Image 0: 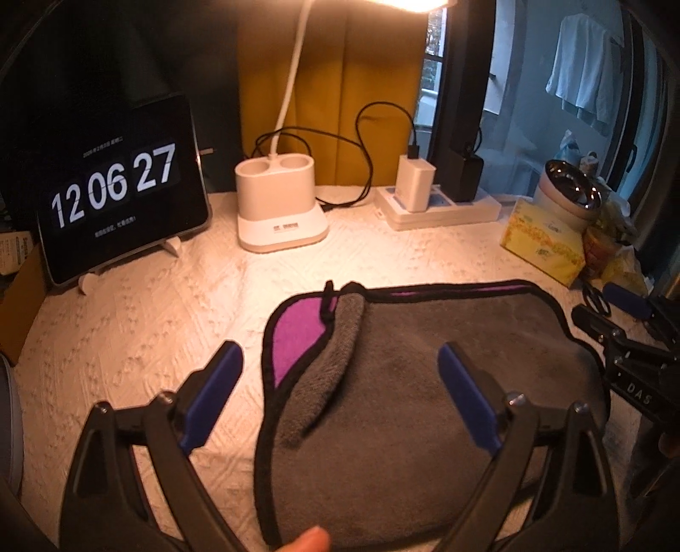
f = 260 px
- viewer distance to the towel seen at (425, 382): 159mm
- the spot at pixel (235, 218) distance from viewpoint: 312mm
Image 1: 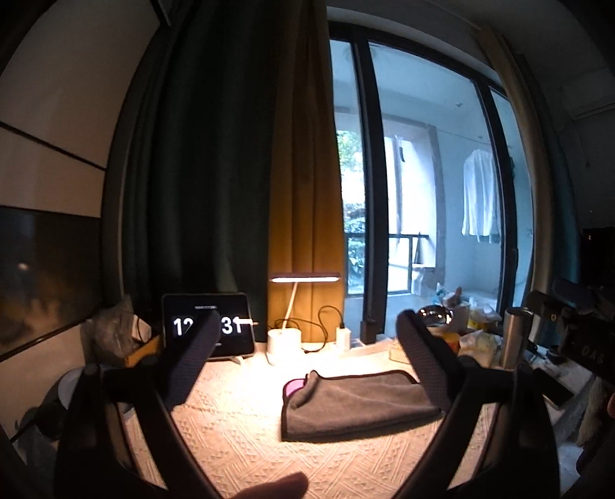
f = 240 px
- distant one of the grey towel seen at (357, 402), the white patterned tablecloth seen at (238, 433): The grey towel
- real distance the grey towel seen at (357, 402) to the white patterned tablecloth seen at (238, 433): 227mm
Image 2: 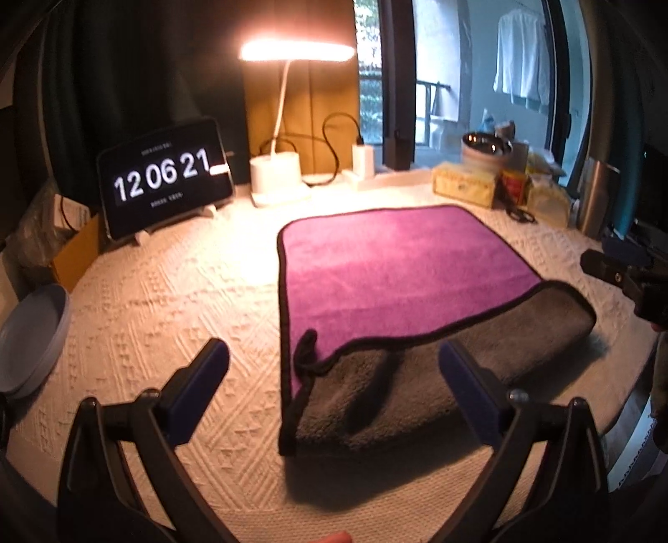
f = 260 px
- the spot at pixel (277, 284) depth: 252mm
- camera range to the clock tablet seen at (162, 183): 355mm
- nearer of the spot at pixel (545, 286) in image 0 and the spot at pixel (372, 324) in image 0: The spot at pixel (372, 324) in image 0
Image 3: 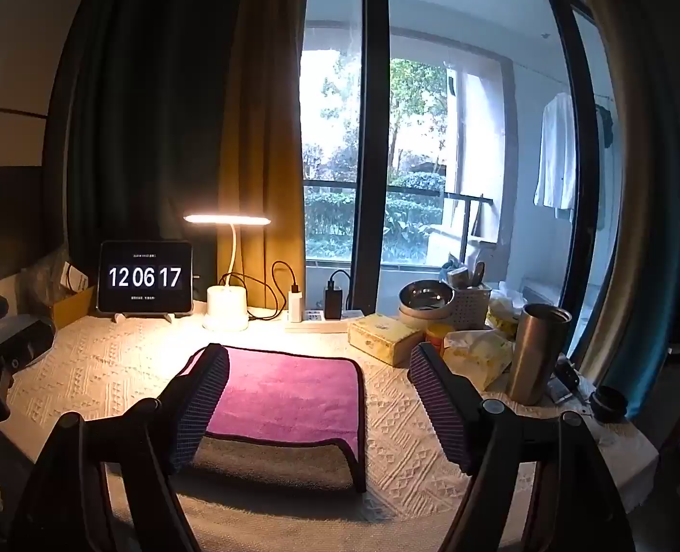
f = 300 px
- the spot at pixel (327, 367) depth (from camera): 498mm
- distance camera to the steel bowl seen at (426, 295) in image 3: 630mm
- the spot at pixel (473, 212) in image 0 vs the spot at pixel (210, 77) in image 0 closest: The spot at pixel (210, 77) in image 0
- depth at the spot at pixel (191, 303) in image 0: 211mm
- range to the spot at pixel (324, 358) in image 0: 152mm
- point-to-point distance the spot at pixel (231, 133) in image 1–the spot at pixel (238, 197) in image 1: 184mm
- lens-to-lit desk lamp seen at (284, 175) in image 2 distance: 428mm
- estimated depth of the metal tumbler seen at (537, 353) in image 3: 362mm
